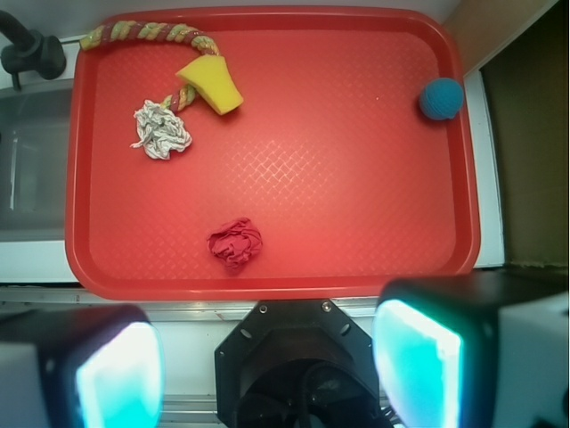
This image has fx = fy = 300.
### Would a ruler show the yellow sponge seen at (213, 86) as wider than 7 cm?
no

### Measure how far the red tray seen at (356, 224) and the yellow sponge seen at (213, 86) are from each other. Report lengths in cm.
19.2

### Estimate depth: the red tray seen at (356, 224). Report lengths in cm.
29.4

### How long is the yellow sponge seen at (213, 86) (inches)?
2.3

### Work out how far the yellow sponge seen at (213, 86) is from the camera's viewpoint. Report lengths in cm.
27.0

